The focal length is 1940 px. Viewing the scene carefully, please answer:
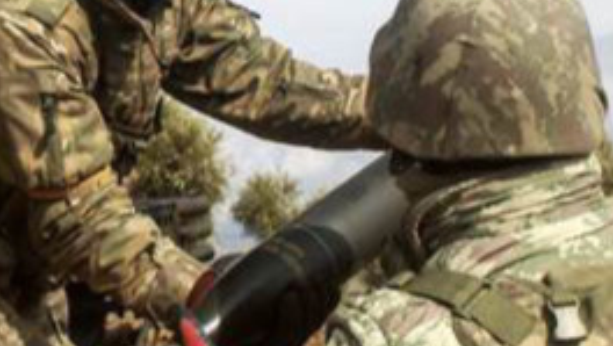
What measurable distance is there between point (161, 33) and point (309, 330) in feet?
3.43

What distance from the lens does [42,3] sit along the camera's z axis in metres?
4.72

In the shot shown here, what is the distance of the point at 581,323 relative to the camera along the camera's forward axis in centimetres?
302

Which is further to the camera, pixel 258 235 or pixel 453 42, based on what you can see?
pixel 258 235

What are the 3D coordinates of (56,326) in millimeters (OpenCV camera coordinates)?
(-700, 430, 5421)

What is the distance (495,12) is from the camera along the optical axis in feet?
10.3

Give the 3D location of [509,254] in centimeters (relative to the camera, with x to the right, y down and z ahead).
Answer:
(32, 13, 309)

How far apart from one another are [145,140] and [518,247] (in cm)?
239

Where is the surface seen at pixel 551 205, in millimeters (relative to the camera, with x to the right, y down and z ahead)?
(395, 52, 3153)

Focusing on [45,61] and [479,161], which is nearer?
[479,161]

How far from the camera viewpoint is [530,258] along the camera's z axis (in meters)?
3.09

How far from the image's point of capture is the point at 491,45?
10.3 ft

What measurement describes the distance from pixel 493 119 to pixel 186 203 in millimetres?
7020

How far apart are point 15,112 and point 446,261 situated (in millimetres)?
1783

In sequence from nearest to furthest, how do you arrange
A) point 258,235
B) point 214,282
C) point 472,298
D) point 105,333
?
point 472,298 < point 214,282 < point 105,333 < point 258,235

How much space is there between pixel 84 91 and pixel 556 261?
195 centimetres

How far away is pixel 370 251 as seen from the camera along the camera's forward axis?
505 centimetres

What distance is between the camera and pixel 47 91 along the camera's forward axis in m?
4.61

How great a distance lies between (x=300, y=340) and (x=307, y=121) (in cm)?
107

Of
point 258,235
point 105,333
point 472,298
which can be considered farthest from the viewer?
point 258,235

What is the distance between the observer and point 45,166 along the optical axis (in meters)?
4.61

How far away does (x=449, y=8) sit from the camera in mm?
3160

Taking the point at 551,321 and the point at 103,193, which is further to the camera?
the point at 103,193
